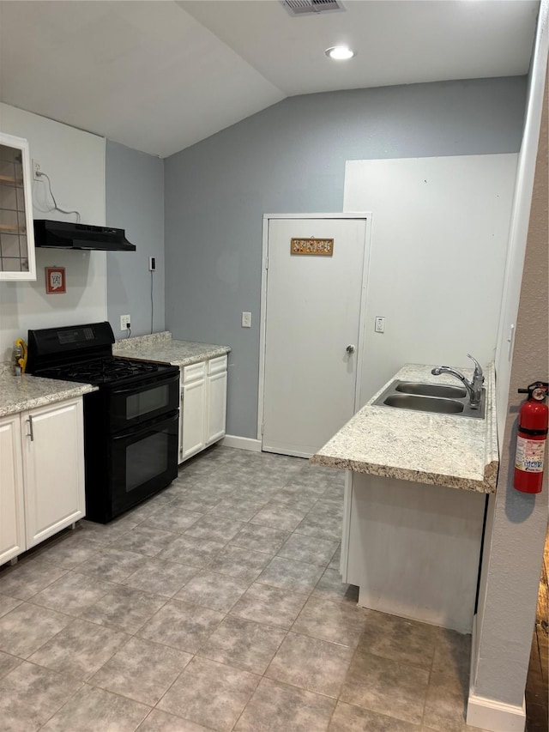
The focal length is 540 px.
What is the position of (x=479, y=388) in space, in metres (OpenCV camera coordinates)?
(1.13, 0.12, 2.98)

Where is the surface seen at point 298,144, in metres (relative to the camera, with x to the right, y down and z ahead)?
(0.18, -1.65, 4.04)

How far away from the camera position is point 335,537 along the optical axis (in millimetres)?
3131

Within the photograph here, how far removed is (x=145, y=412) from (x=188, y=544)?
84 cm

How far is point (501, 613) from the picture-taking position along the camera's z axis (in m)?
1.75

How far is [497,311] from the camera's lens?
365cm

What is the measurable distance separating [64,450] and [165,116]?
7.73 ft

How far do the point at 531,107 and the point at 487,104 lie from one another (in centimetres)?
144

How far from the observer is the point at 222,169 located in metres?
4.29

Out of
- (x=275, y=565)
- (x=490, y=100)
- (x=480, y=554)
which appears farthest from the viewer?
(x=490, y=100)

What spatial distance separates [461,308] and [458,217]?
0.61 metres

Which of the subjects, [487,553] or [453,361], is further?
[453,361]

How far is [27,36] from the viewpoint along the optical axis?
2531 millimetres

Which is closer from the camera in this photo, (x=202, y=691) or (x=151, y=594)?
(x=202, y=691)

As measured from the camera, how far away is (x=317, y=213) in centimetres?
405

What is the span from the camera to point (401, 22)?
2.79m

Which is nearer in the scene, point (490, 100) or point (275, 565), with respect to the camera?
point (275, 565)

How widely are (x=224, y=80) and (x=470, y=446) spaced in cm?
277

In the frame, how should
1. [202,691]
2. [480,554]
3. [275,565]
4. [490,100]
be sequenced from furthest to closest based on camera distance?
[490,100] → [275,565] → [480,554] → [202,691]

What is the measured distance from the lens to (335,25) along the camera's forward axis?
285 cm

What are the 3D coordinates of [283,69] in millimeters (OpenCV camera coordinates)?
(58, -1907, 3473)

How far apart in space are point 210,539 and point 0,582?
106 centimetres

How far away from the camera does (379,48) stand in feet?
10.2
